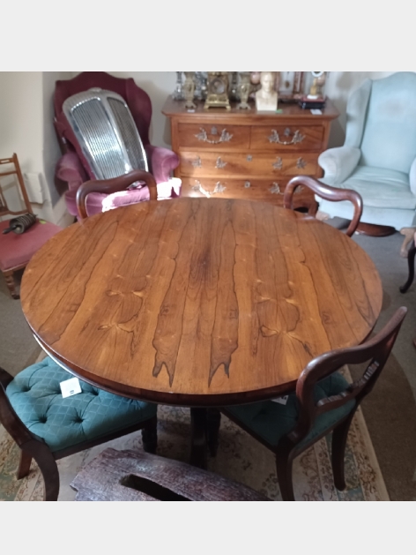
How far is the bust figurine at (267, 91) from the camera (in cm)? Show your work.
Edge pixels: (266, 71), (266, 111)
Physical size ~ 28.9 cm
Apparent size = 111 - 71 = 40 px
Focal length ~ 420 px
Distance from the camera = focal length * physical size / apparent size = 420 * 28.9 / 40 = 303.4 cm
